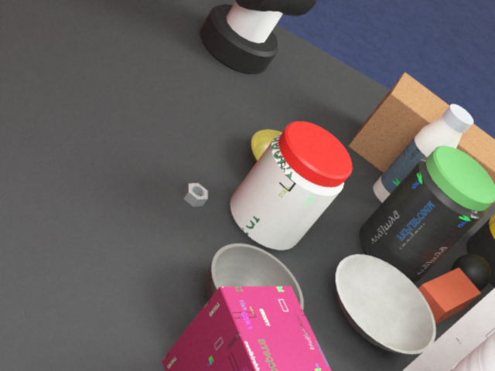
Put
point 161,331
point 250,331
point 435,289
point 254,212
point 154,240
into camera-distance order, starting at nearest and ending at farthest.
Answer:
point 250,331 < point 161,331 < point 154,240 < point 254,212 < point 435,289

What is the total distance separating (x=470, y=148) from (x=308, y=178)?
299mm

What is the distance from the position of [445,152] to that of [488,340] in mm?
315

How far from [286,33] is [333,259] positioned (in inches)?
15.84

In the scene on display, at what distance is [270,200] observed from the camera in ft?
2.31

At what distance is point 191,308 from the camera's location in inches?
25.15

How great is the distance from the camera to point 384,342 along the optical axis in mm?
724

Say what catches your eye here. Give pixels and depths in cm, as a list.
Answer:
- nut (195,195): 72.3 cm
- jar (428,212): 74.9 cm

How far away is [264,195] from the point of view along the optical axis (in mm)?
705

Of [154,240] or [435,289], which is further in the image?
[435,289]

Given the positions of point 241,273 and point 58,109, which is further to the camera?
point 58,109

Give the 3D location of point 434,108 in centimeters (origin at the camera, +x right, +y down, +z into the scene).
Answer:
(21.5, -8.9, 92.8)

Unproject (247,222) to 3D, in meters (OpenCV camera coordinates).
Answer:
(0.000, 0.033, 0.723)

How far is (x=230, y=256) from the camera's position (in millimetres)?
668

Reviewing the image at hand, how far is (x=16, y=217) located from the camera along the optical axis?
0.61 meters

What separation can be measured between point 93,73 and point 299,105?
269 mm

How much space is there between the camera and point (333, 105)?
99.9 centimetres

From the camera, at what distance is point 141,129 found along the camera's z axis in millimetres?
768
